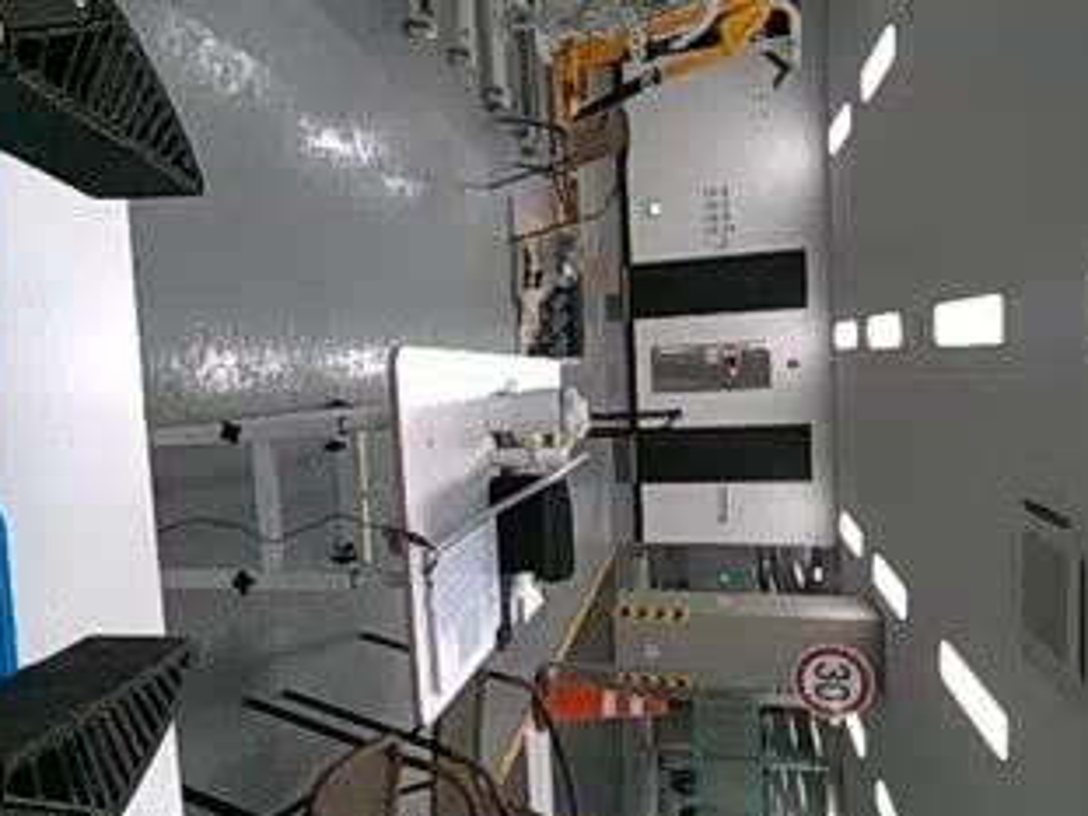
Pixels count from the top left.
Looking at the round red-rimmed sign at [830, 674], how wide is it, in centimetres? Maybe 44.3 cm.
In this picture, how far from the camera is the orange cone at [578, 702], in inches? It's about 186.6 in away.
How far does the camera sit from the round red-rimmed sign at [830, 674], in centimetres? Depth: 451.9 cm.
